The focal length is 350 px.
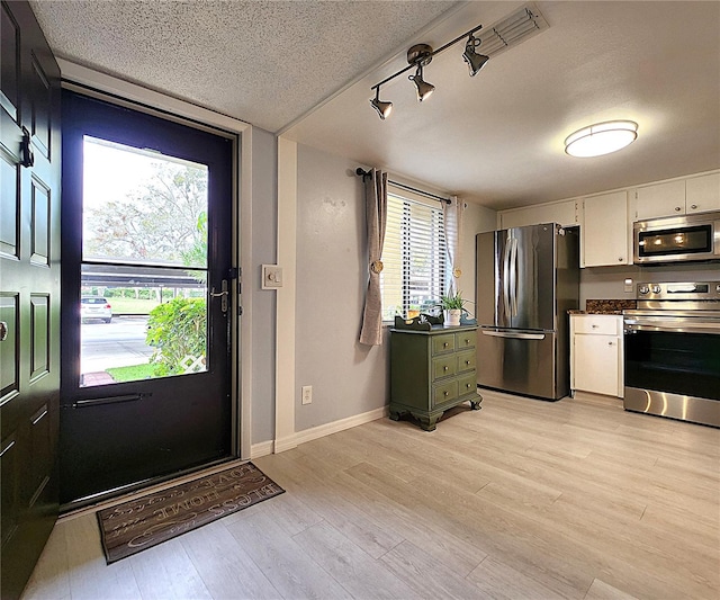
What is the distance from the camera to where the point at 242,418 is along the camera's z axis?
2.32 meters

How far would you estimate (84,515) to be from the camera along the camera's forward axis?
1735mm

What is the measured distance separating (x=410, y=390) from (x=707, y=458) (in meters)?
2.00

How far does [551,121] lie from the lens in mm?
2236

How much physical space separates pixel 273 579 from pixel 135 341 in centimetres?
144

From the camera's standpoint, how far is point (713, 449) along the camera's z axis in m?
2.47

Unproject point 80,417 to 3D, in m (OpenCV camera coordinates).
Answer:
(-1.46, 0.61, 1.85)

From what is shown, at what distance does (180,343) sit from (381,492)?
58.4 inches

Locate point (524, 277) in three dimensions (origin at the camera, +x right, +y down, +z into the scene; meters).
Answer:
(1.77, -0.24, 3.79)

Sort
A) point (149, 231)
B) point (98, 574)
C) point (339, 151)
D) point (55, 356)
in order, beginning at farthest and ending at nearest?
1. point (339, 151)
2. point (149, 231)
3. point (55, 356)
4. point (98, 574)

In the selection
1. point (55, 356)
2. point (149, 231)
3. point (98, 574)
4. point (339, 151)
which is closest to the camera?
point (98, 574)

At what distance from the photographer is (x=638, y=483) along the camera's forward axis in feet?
6.63

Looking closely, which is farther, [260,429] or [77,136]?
[260,429]

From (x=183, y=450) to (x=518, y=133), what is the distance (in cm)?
301

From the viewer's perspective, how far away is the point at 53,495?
1.60 meters

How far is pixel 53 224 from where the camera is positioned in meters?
1.58

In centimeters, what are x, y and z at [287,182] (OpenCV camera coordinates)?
(-51, -83, 250)

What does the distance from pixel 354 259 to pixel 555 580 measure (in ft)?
7.47

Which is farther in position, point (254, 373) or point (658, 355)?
point (658, 355)

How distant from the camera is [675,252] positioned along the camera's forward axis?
3268mm

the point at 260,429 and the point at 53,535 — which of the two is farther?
the point at 260,429

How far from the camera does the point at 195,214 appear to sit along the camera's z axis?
224 cm

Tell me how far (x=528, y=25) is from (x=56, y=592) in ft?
9.18
